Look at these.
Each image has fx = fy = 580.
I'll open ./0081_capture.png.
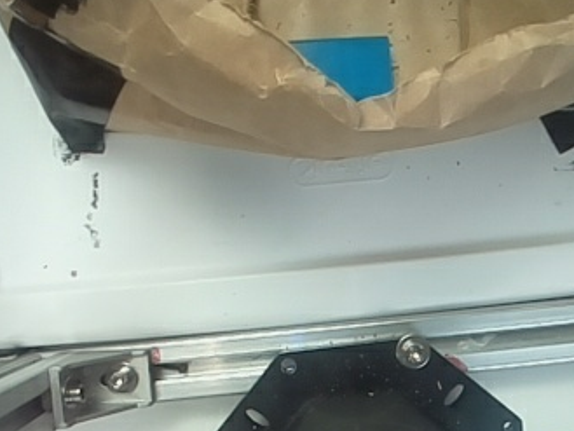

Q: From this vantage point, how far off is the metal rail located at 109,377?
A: 10.7 inches from the camera.
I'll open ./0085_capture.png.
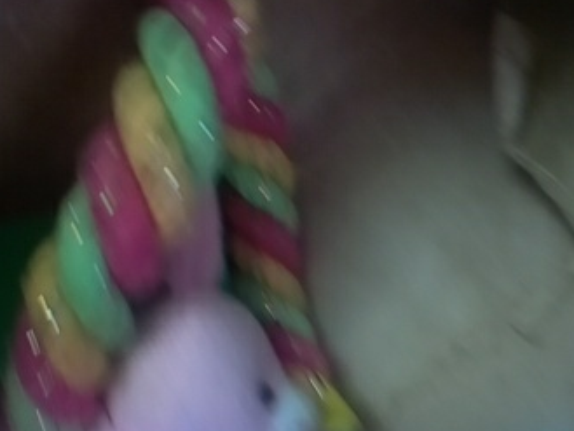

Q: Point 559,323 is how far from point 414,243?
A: Close to 1.6 inches.
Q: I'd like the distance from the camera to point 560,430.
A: Somewhere near 5.0 inches.
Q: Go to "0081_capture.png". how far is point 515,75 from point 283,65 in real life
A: Roughly 2.5 inches in a straight line.
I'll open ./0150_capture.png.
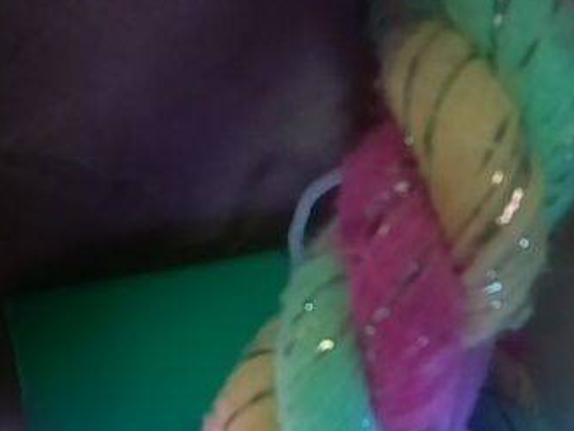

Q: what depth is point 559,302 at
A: Its depth is about 3.6 inches.
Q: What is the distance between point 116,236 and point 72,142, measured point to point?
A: Best guess: 0.6 inches.
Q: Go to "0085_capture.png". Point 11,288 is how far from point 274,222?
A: Roughly 2.3 inches.
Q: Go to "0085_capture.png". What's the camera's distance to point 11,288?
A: 4.4 inches.
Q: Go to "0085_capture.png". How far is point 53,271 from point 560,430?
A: That's roughly 4.5 inches.
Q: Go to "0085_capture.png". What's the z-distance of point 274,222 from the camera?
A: Estimated at 5.3 inches.
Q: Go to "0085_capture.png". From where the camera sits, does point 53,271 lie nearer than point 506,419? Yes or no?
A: yes
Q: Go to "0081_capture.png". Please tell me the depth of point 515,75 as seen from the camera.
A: I'd say 6.4 inches.
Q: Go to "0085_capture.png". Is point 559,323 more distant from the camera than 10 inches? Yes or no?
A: no
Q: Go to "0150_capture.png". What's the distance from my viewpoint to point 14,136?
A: Looks like 3.5 inches.
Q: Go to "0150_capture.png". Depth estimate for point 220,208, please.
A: Approximately 3.6 inches.
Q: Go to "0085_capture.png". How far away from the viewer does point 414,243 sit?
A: I'd estimate 5.8 inches.
